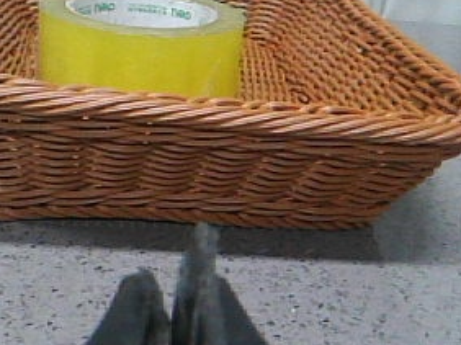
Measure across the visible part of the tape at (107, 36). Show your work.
Actual span ≈ 10.2 cm
Edges: (40, 30), (241, 48)
Span in pixels = sqrt((241 - 40)^2 + (48 - 30)^2) = 202 px
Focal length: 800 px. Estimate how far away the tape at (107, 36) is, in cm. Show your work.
Depth = focal length * actual span / span in pixels = 800 * 10.2 / 202 = 40.4 cm
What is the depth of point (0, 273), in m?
0.29
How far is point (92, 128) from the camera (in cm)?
29.0
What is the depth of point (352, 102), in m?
0.42
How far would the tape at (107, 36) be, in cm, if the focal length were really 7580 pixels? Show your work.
Depth = focal length * actual span / span in pixels = 7580 * 10.2 / 202 = 382.8 cm
